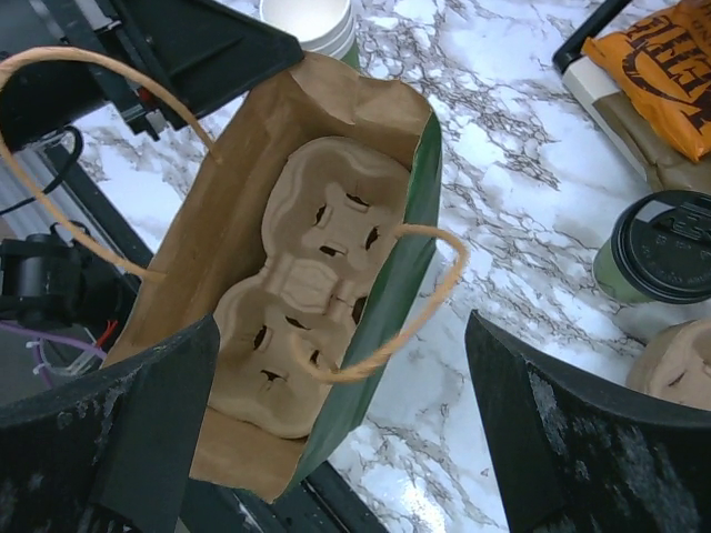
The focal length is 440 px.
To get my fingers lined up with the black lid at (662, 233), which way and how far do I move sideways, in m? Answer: 0.240m to the right, roughly.
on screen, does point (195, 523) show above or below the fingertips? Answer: In the photo, point (195, 523) is below the fingertips.
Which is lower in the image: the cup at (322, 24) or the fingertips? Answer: The fingertips are lower in the image.
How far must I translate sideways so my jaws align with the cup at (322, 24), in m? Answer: It comes to 0.024m to the left.
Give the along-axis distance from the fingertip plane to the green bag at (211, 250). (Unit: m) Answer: 0.110m along the approach axis.
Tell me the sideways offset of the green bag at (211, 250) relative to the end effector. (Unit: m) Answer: From here, 0.088m to the left.
